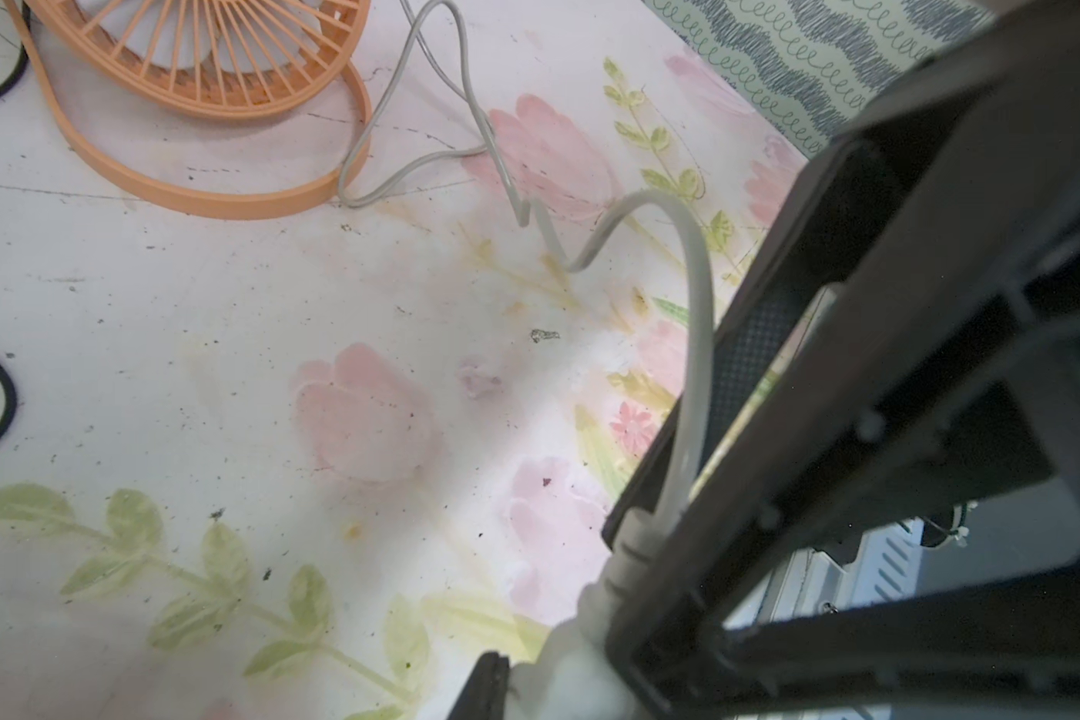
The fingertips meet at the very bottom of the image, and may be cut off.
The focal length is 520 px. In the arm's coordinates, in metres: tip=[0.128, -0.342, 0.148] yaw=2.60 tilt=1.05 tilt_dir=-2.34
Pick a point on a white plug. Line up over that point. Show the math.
White plug: at (576, 715)
Going straight down, the gripper lands at: (579, 680)
Error right in the image ≈ -0.008 m
Error up in the image ≈ -0.006 m
Image right, in the arm's axes = (cos(yaw), sin(yaw)) = (cos(2.60), sin(2.60)) = (-0.857, 0.516)
Image up, in the arm's axes = (-sin(yaw), cos(yaw)) = (-0.516, -0.857)
Move = error right × image right + error up × image up = -0.008 × (-0.857, 0.516) + (-0.006) × (-0.516, -0.857) = (0.010, 0.001) m
Target = tip + move = (0.128, -0.342) + (0.010, 0.001) = (0.138, -0.341) m
Length of the move = √(0.010² + 0.001²) = 0.010 m
Lined up before the move (within 0.02 m)? 0.010 < 0.02, so yes
